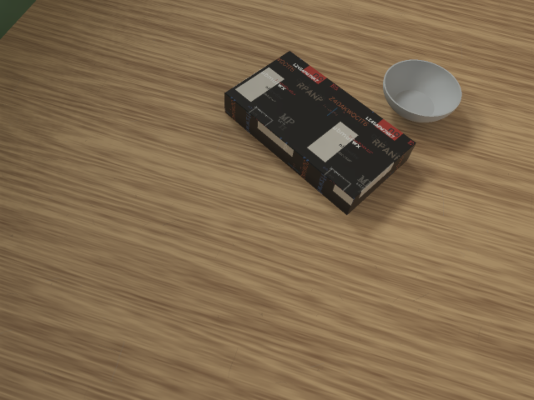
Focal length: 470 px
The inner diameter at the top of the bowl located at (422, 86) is 8.6 centimetres.
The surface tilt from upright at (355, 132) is 90°.
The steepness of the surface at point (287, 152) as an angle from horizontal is 90°.
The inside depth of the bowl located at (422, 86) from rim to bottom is 2.9 centimetres.
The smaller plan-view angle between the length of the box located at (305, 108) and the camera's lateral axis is 46°.
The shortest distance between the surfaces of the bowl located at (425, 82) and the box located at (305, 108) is 2.5 centimetres.
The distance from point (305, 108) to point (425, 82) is 16.6 centimetres.
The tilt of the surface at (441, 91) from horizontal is 50°.
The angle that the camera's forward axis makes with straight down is 32°.
